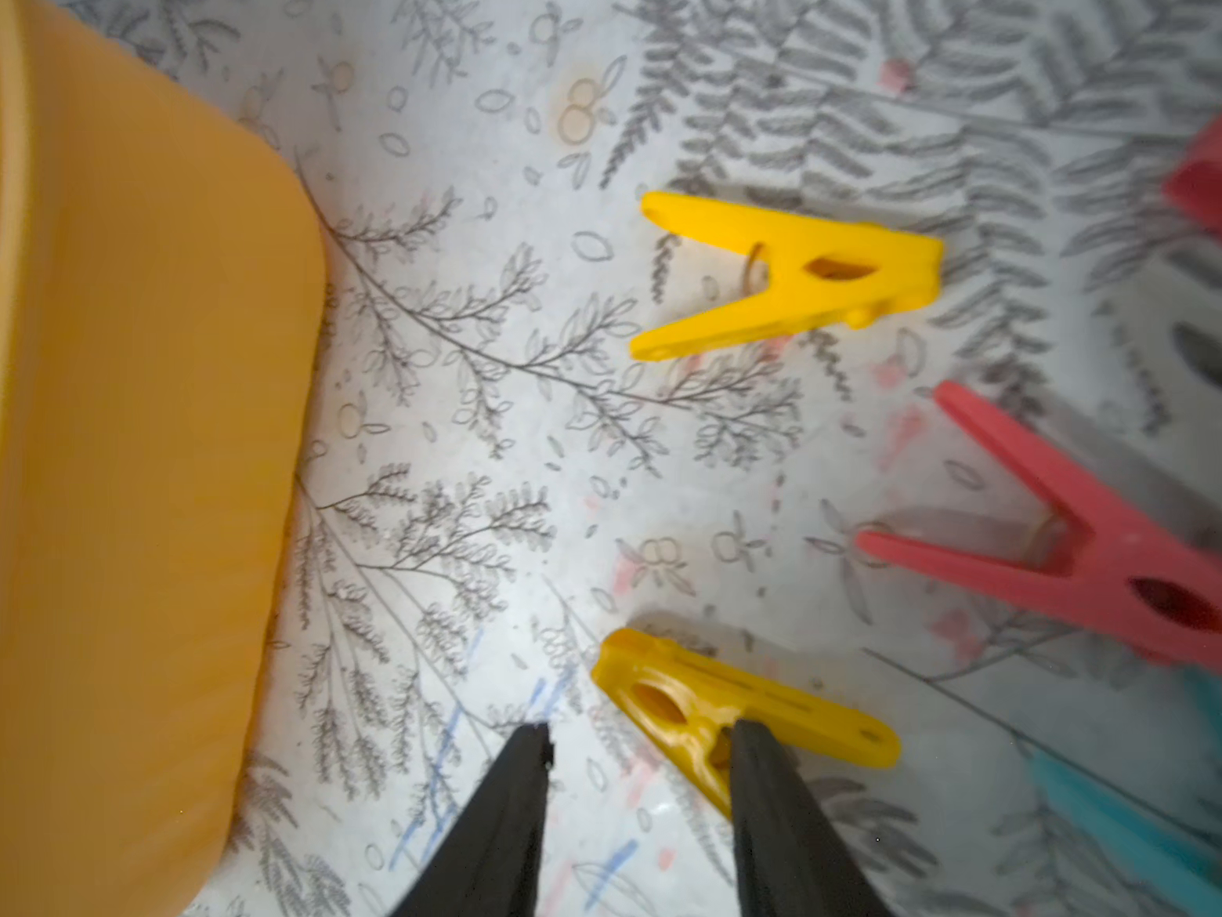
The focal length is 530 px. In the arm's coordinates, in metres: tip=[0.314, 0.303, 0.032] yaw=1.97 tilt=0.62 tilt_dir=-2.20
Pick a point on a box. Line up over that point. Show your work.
Box: pixel (96, 471)
Going straight down, the gripper lands at: (658, 729)
Gap right in the image ≈ -0.095 m
Gap up in the image ≈ 0.047 m
Image right, in the arm's axes = (cos(yaw), sin(yaw)) = (cos(1.97), sin(1.97)) = (-0.389, 0.921)
Image up, in the arm's axes = (-sin(yaw), cos(yaw)) = (-0.921, -0.389)
Move = gap right × image right + gap up × image up = -0.095 × (-0.389, 0.921) + 0.047 × (-0.921, -0.389) = (-0.006, -0.106) m
Target = tip + move = (0.314, 0.303) + (-0.006, -0.106) = (0.308, 0.197) m
Distance to move = √((-0.006)² + (-0.106)²) = 0.106 m
Already lined up (within 0.02 m)? 0.106 ≥ 0.02, so no
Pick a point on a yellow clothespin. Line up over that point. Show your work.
Yellow clothespin: pixel (706, 705)
Going straight down, the gripper lands at: (658, 729)
Gap right in the image ≈ 0.010 m
Gap up in the image ≈ 0.006 m
Image right, in the arm's axes = (cos(yaw), sin(yaw)) = (cos(1.97), sin(1.97)) = (-0.389, 0.921)
Image up, in the arm's axes = (-sin(yaw), cos(yaw)) = (-0.921, -0.389)
Move = gap right × image right + gap up × image up = 0.010 × (-0.389, 0.921) + 0.006 × (-0.921, -0.389) = (-0.009, 0.007) m
Target = tip + move = (0.314, 0.303) + (-0.009, 0.007) = (0.305, 0.310) m
Distance to move = √((-0.009)² + 0.007²) = 0.011 m
Already lined up (within 0.02 m)? 0.011 < 0.02, so yes
